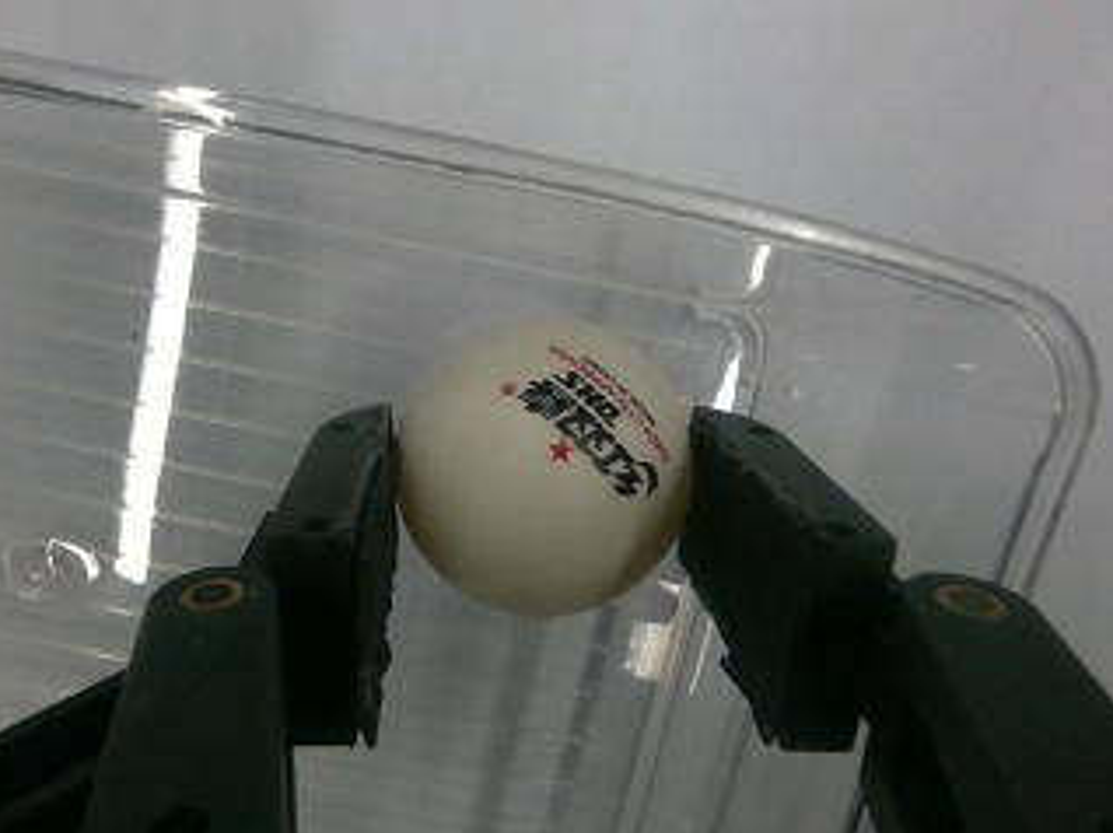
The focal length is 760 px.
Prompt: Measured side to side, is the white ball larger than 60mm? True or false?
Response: false

